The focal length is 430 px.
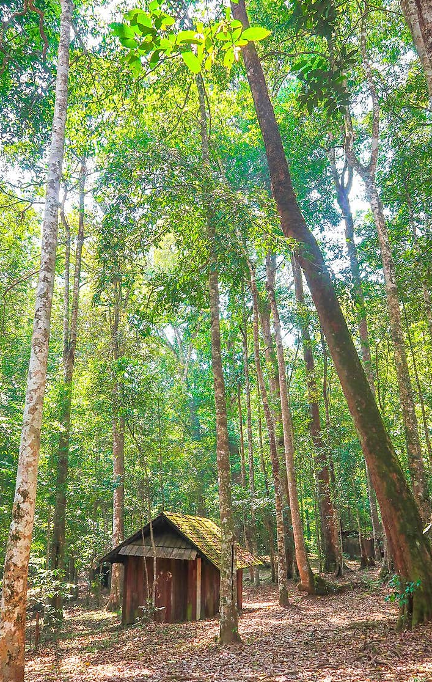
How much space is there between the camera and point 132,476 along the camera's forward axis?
2035 cm

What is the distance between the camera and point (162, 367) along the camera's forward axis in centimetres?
1785

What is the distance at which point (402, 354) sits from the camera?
11106 mm

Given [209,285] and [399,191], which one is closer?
[209,285]

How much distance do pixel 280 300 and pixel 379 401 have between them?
7.10m

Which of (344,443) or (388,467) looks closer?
(388,467)

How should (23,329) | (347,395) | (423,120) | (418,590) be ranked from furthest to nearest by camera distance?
(23,329) → (423,120) → (347,395) → (418,590)

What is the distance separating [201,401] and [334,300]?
2151cm

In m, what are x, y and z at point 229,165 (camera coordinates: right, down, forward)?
(0.57, -7.63, 19.24)

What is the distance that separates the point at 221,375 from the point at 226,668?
5.84 metres

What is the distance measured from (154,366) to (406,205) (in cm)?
1104

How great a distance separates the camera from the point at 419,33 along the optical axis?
15.6ft

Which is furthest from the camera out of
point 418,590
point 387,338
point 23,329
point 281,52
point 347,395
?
point 23,329

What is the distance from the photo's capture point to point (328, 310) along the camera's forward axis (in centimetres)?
898

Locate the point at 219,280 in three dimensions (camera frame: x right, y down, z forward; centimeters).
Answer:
(9, -165, 1188)

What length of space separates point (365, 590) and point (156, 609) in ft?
24.7

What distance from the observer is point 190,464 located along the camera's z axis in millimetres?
24890

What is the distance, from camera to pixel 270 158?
10.5m

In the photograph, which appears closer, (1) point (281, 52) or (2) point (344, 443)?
(1) point (281, 52)

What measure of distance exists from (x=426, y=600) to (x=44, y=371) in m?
7.56

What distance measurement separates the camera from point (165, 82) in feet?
39.1

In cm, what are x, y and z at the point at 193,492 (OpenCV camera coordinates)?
(-145, 959, 2634)

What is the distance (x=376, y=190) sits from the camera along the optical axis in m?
12.2
